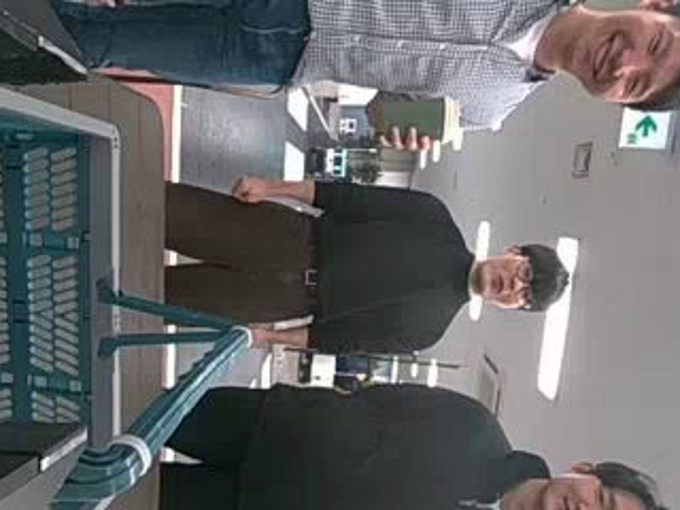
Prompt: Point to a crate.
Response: 7,234

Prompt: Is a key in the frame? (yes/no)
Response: no

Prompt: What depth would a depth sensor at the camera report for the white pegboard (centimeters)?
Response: no white pegboard in view

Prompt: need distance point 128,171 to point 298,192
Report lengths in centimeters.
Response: roughly 73.2 cm

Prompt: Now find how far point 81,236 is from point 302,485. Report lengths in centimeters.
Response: roughly 89.0 cm

